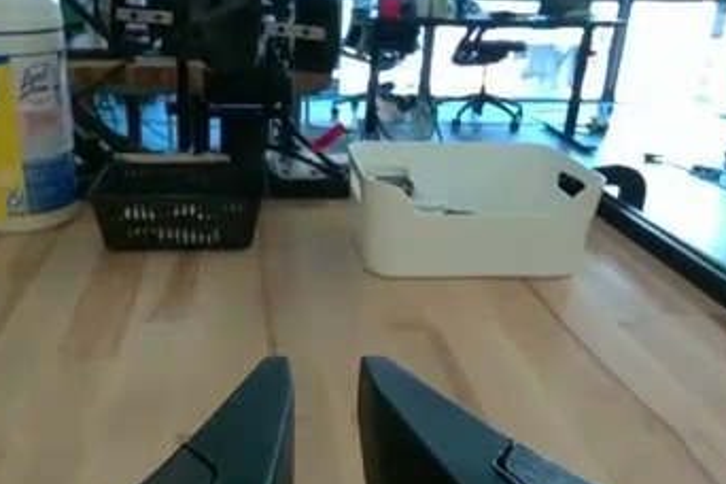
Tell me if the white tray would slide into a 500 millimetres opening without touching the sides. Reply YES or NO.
YES
